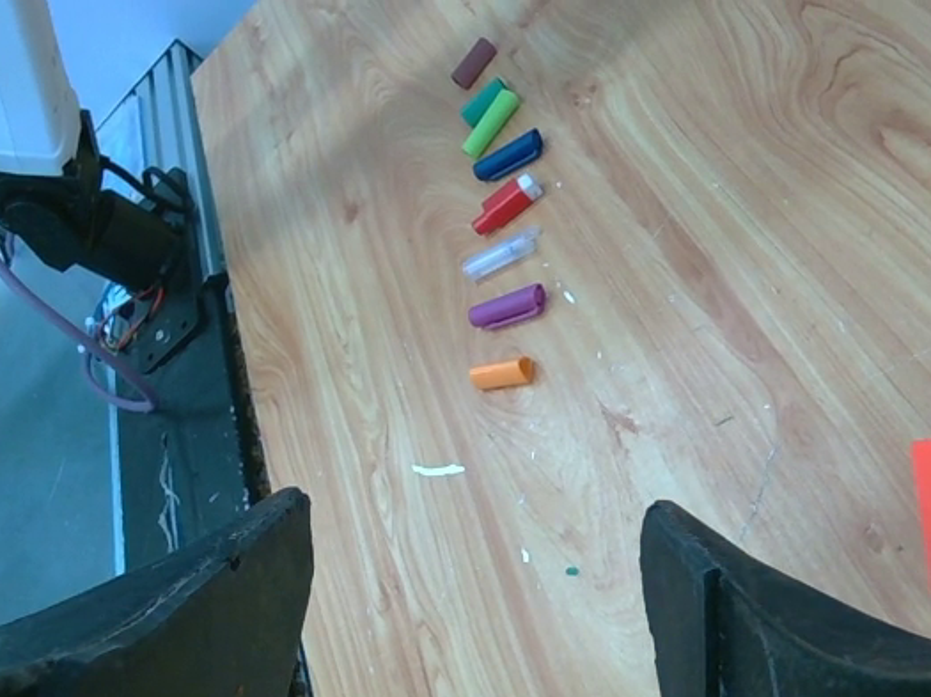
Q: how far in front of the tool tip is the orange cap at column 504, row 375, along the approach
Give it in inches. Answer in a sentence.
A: The along-axis distance from the fingertips to the orange cap at column 504, row 375 works out to 6.6 inches.
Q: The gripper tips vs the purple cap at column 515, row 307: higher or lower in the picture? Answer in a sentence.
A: The gripper tips are lower in the picture.
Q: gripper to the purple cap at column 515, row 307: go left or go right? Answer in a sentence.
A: To line up with the purple cap at column 515, row 307, the gripper must shift right.
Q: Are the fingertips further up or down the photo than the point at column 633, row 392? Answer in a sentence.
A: The fingertips are further down in the photo.
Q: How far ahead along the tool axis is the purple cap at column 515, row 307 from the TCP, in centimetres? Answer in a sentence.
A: In the gripper's forward direction, the gap from the tips to the purple cap at column 515, row 307 measures 20.1 centimetres.
